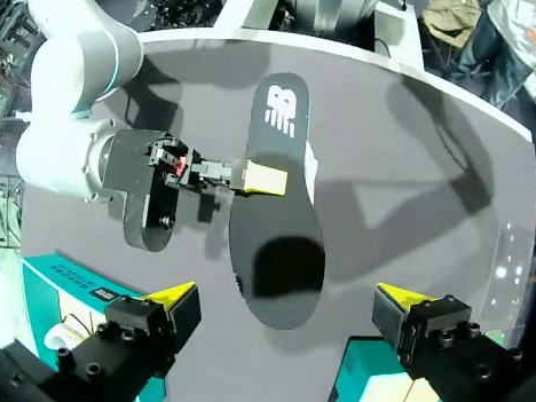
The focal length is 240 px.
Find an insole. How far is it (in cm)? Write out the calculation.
Location: (277, 203)
Edges: (231, 206), (313, 198)
Size in the image = sqrt((313 - 231)^2 + (206 - 198)^2) = 82 px
Real size: about 7.6 cm
Distance from the camera = focal length * real size / size in the image = 240 * 7.6 / 82 = 22.2 cm
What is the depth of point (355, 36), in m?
0.779
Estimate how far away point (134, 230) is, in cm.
18.0
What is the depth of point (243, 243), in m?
0.215
